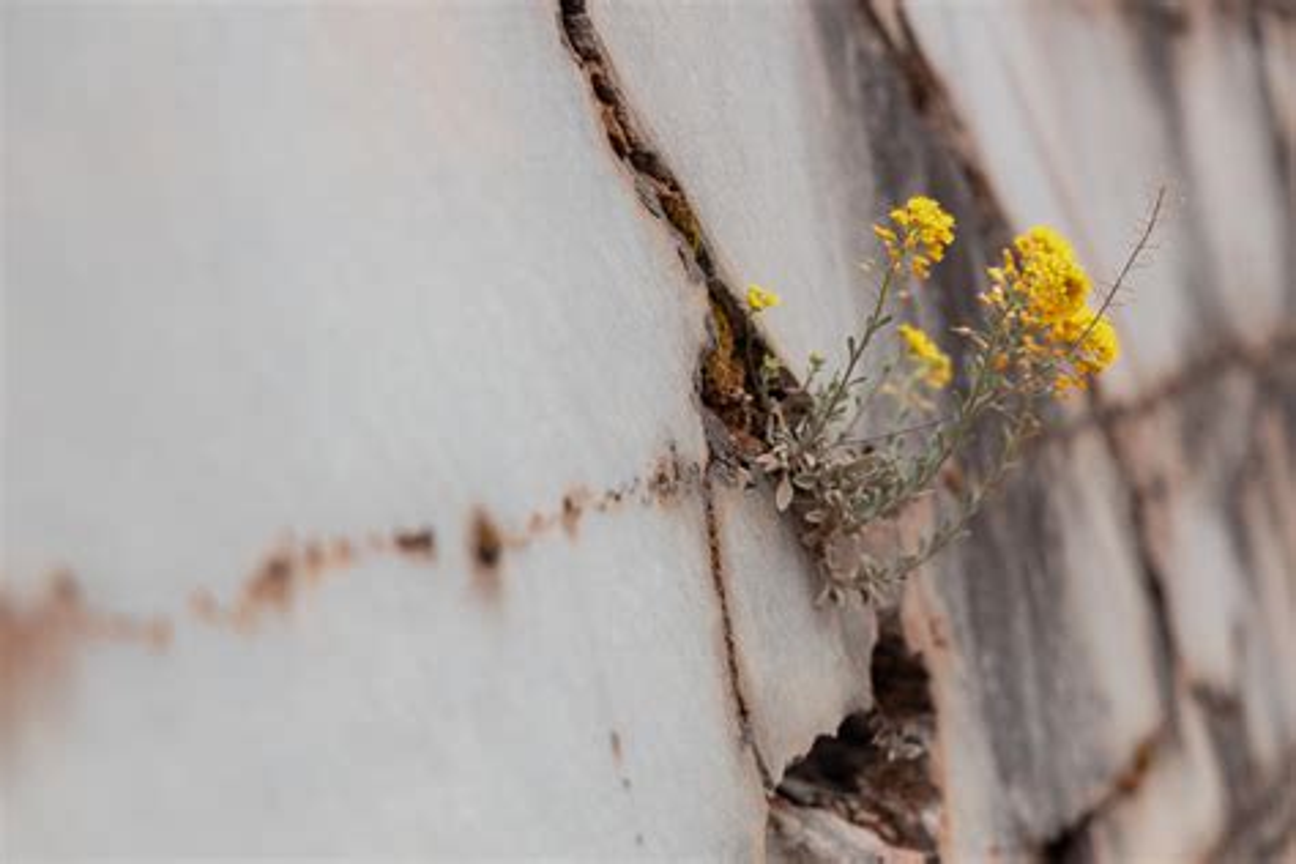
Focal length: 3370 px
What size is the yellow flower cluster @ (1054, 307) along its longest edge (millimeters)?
51
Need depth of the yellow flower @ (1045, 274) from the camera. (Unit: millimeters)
1105
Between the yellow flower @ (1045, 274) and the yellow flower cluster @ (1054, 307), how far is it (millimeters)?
11
